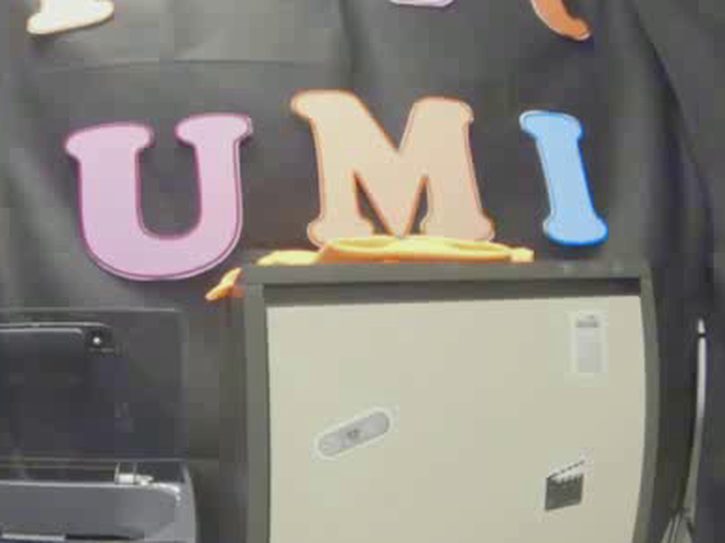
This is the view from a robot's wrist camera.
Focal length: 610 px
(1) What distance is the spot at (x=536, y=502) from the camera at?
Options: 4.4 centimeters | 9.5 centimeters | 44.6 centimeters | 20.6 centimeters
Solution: 44.6 centimeters
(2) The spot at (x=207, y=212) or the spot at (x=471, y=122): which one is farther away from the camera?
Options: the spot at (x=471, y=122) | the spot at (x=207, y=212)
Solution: the spot at (x=471, y=122)
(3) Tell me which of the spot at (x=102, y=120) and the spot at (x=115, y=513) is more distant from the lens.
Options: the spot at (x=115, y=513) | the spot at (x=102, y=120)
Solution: the spot at (x=102, y=120)
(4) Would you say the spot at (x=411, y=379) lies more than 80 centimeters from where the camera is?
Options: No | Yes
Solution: No
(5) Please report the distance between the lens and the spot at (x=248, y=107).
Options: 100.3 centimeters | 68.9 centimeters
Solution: 100.3 centimeters
